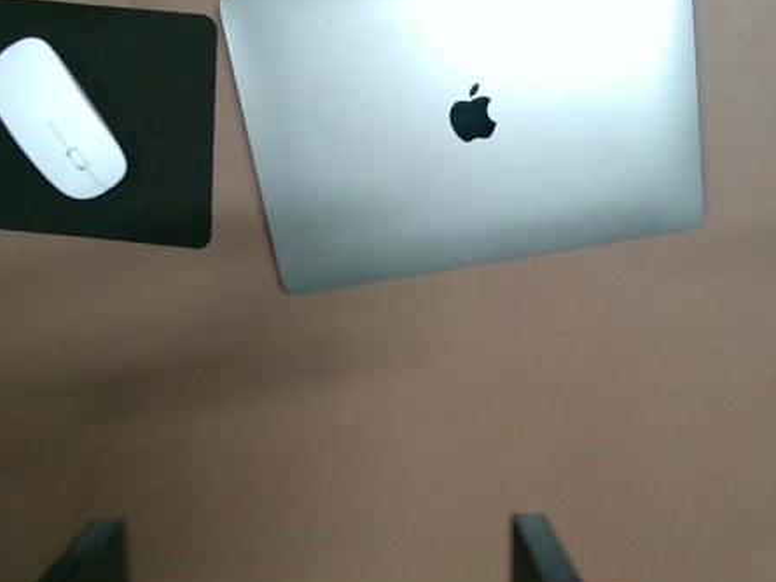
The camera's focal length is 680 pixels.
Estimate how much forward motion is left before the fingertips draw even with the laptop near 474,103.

30.8 centimeters

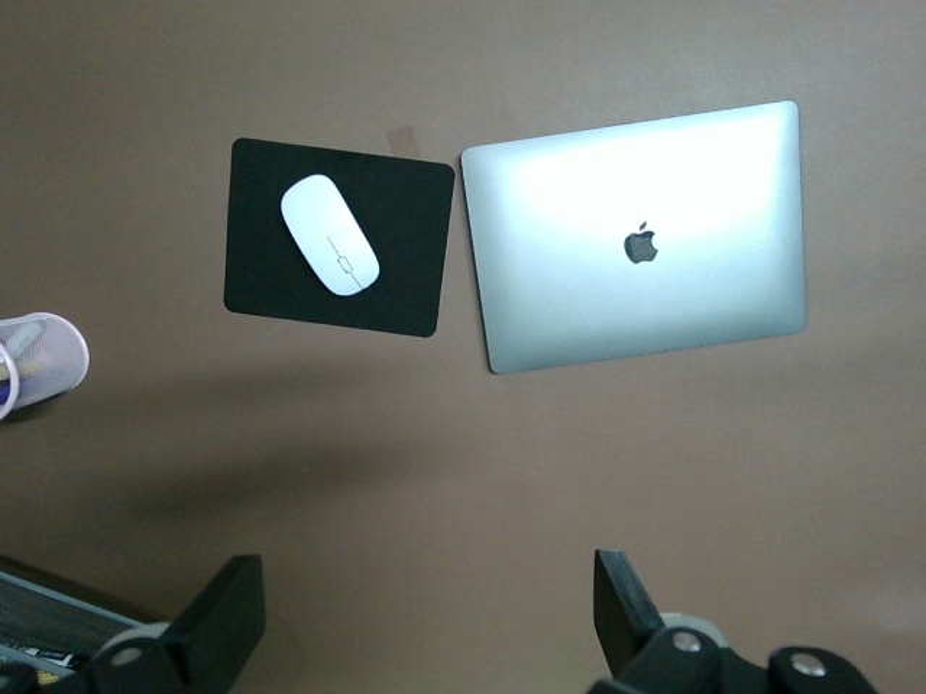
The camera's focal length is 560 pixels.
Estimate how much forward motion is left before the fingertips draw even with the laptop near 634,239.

36.6 centimeters

